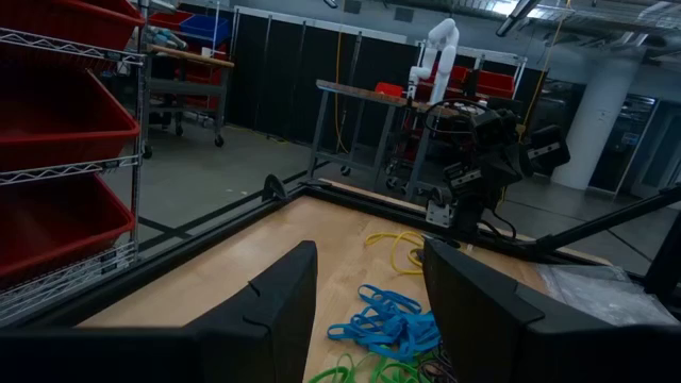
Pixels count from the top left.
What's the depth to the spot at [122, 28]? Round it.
96 centimeters
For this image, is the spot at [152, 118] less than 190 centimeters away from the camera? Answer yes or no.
no
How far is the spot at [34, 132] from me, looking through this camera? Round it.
97 centimeters
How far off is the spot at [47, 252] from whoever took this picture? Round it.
96 centimeters
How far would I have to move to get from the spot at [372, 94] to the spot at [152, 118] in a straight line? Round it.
274 centimeters
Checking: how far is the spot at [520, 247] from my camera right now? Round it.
70 centimeters
